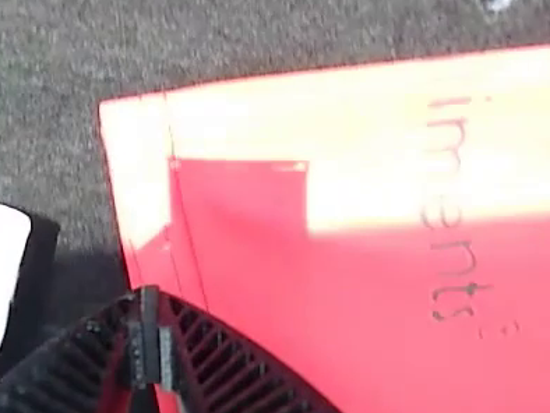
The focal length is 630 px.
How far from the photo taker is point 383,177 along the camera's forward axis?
15.9 cm

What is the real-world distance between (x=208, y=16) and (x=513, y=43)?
0.077 metres

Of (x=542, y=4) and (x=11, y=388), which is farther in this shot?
(x=542, y=4)

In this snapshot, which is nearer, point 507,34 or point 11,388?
point 11,388

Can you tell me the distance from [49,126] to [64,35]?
24 mm

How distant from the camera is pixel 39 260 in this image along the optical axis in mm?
175

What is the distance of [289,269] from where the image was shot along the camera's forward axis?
15.6 cm

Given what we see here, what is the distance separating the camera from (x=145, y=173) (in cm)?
15.3

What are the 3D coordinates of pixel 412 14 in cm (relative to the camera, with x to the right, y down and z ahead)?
(3.4, -4.8, 16.5)

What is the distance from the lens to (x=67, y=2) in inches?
6.20

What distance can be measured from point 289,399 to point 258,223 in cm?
6.3

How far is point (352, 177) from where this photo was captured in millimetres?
158

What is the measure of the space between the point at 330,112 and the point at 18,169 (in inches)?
3.33

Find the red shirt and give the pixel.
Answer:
(408, 313)

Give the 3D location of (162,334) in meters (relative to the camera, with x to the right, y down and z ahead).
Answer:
(-0.021, 0.024, 0.117)

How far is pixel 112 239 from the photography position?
6.86 inches

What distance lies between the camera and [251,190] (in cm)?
15.5
